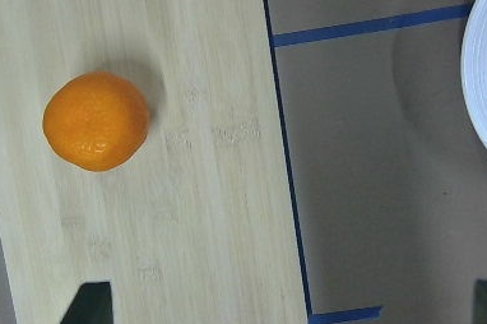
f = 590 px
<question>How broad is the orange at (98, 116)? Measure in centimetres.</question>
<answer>7.3 centimetres.</answer>
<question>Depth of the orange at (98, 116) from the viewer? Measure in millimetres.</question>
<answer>412 millimetres.</answer>
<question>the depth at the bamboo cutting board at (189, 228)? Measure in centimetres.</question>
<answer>48.9 centimetres.</answer>
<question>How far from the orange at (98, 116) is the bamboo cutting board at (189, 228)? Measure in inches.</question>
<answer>5.4 inches.</answer>
